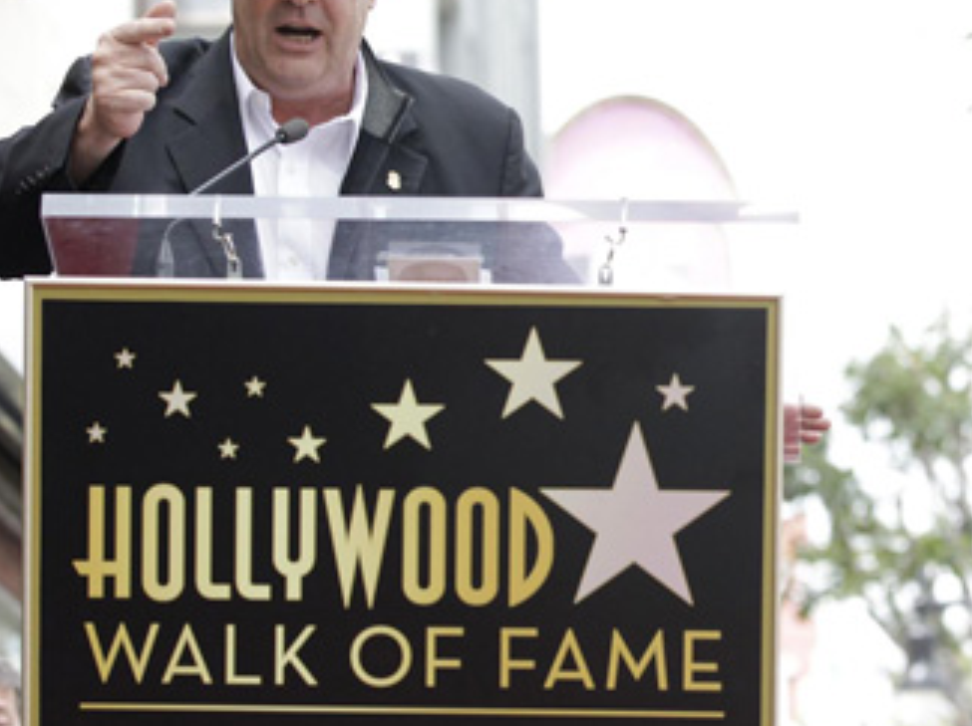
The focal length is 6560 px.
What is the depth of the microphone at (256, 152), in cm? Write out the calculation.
Edge pixels: (157, 265), (306, 120)
True span across the view: about 26.9 cm
Span in pixels = sqrt((306 - 157)^2 + (265 - 120)^2) = 208 px
Depth = focal length * true span / span in pixels = 6560 * 26.9 / 208 = 848.4 cm
